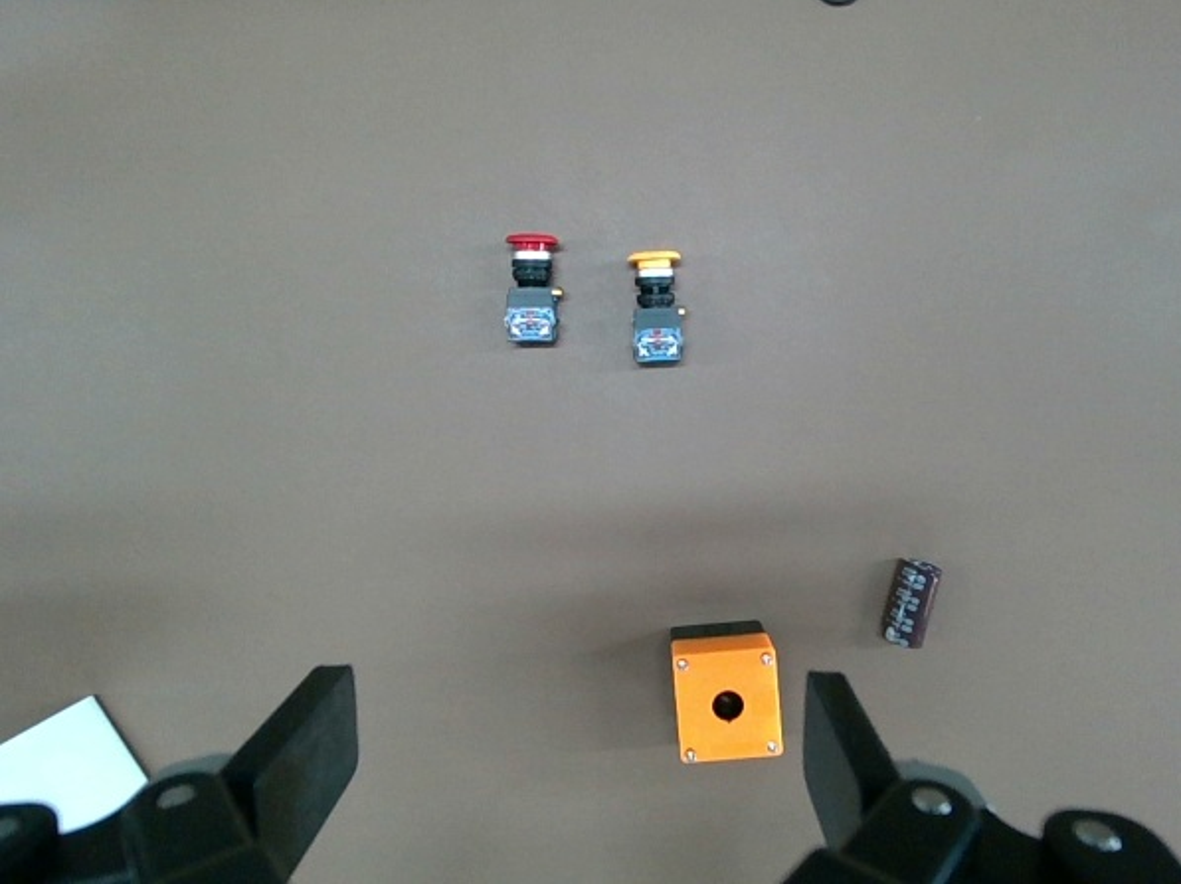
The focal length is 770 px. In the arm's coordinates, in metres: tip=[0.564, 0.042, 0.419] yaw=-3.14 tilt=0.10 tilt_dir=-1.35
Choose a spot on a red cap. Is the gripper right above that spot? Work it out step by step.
Red cap: at (529, 240)
Spot straight below the gripper: (631, 479)
Offset right in the image: about -0.072 m
Offset up in the image: about 0.178 m
Image right, in the arm's axes = (cos(yaw), sin(yaw)) = (cos(-3.14), sin(-3.14)) = (-1.000, -0.002)
Image up, in the arm's axes = (-sin(yaw), cos(yaw)) = (0.002, -1.000)
Move = offset right * image right + offset up * image up = -0.072 * (-1.000, -0.002) + 0.178 * (0.002, -1.000) = (0.072, -0.178) m
Target = tip + move = (0.564, 0.042) + (0.072, -0.178) = (0.636, -0.136) m
Distance to move = sqrt(0.072^2 + (-0.178)^2) = 0.192 m
Lined up (within 0.02 m)? 0.192 >= 0.02, so no
